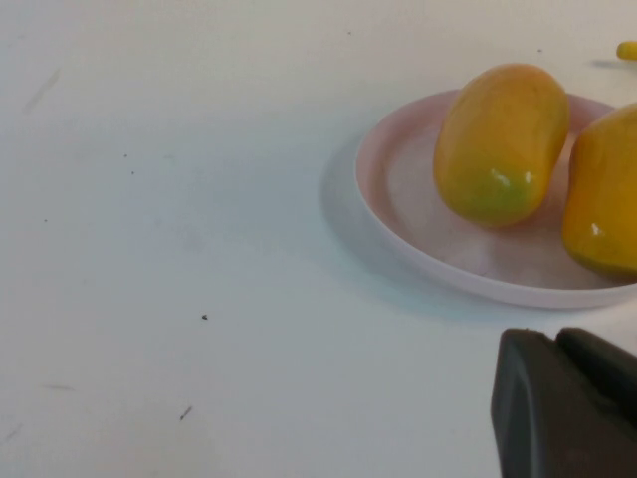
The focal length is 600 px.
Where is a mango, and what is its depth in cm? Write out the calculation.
Location: (505, 124)
Opposite edges: (443, 121), (555, 162)
Size in pixels = sqrt((555 - 443)**2 + (162 - 121)**2) = 119 px
Actual size ~ 6.2 cm
Distance from the camera = focal length * actual size / size in pixels = 600 * 6.2 / 119 = 31.3 cm
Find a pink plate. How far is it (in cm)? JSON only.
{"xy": [519, 264], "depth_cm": 30.6}
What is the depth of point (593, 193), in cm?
27.5
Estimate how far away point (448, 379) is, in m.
0.258
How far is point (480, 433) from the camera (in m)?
0.239
